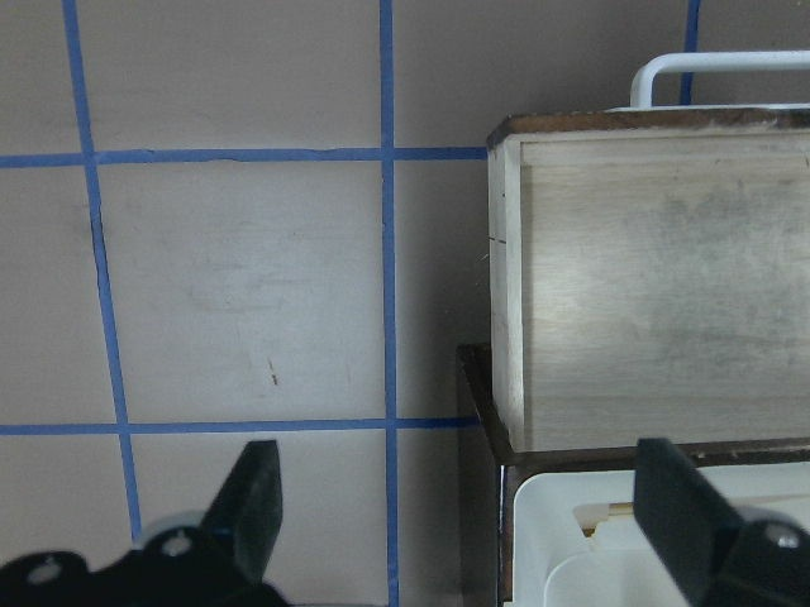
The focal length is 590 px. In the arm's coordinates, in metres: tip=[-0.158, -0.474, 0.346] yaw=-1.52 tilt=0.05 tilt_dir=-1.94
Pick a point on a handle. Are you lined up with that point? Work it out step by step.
Handle: pixel (752, 60)
Spot straight below the gripper: (420, 257)
Gap right in the picture: about 0.211 m
Gap up in the picture: about 0.135 m
Picture right, in the arm's axes = (cos(yaw), sin(yaw)) = (cos(-1.52), sin(-1.52)) = (0.051, -0.999)
Picture up, in the arm's axes = (-sin(yaw), cos(yaw)) = (0.999, 0.051)
Move = gap right * picture right + gap up * picture up = 0.211 * (0.051, -0.999) + 0.135 * (0.999, 0.051) = (0.146, -0.204) m
New position = tip + move = (-0.158, -0.474) + (0.146, -0.204) = (-0.012, -0.678) m
Length of the move = sqrt(0.146^2 + (-0.204)^2) = 0.251 m
Lined up (within 0.02 m)? 0.251 >= 0.02, so no
